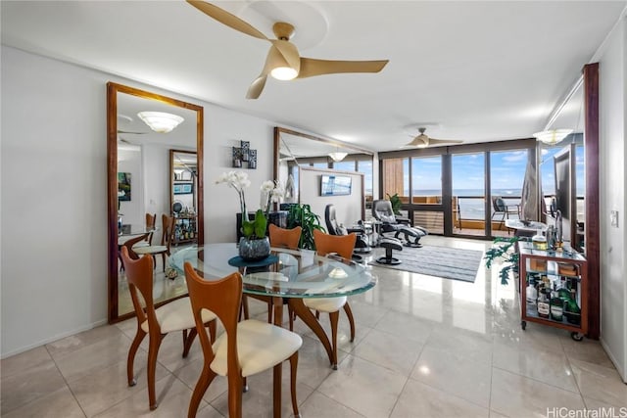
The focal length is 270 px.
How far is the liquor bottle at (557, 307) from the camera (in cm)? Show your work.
Endpoints: (557, 293), (557, 321)
Real span ≈ 23.6 cm
Apparent span = 321 - 293 = 28 px
Depth = focal length * real span / apparent span = 270 * 23.6 / 28 = 227.6 cm
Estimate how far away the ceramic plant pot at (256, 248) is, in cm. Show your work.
Endpoints: (238, 248), (270, 248)
Real span ≈ 24.7 cm
Apparent span = 270 - 238 = 32 px
Depth = focal length * real span / apparent span = 270 * 24.7 / 32 = 208.4 cm
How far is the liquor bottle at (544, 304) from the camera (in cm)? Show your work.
Endpoints: (543, 287), (543, 317)
Real span ≈ 26.0 cm
Apparent span = 317 - 287 = 30 px
Depth = focal length * real span / apparent span = 270 * 26.0 / 30 = 234.0 cm
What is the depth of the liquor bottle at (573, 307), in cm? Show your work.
Endpoints: (572, 293), (572, 323)
Real span ≈ 25.5 cm
Apparent span = 323 - 293 = 30 px
Depth = focal length * real span / apparent span = 270 * 25.5 / 30 = 229.5 cm
